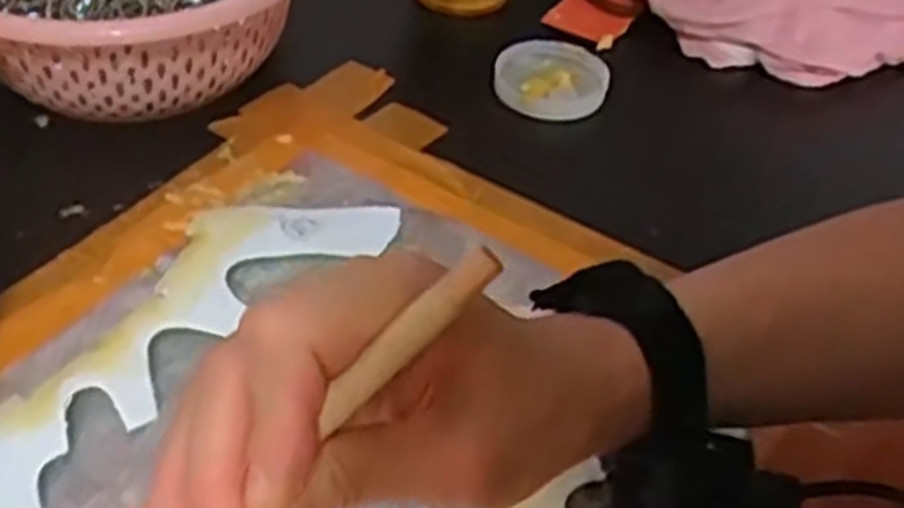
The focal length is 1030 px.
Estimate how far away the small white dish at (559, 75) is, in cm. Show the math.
Edge pixels: (492, 79), (611, 79)
True span: about 7.0 cm
Span in the image = 611 - 492 = 119 px
Depth = focal length * true span / span in the image = 1030 * 7.0 / 119 = 60.6 cm
